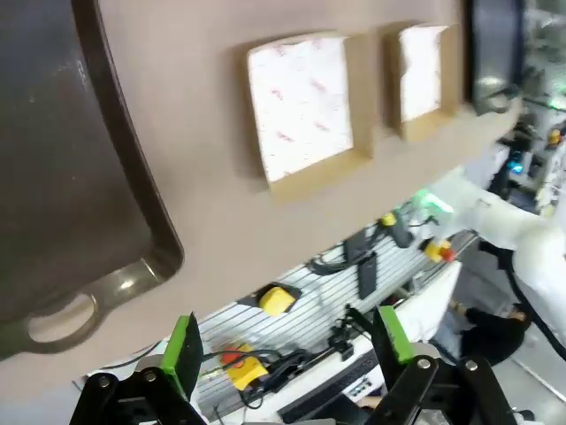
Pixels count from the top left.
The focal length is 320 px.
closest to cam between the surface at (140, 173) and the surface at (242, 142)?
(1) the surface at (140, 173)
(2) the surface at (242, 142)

(1)

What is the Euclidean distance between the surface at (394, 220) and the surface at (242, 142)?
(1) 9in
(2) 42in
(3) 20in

(3)

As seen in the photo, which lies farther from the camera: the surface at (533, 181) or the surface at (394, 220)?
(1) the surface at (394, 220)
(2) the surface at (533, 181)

(2)

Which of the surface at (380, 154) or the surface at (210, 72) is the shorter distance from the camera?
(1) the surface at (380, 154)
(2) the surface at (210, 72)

(2)

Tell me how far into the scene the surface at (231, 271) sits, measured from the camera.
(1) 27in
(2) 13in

(2)

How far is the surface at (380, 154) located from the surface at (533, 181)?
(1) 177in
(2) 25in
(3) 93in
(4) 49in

(3)

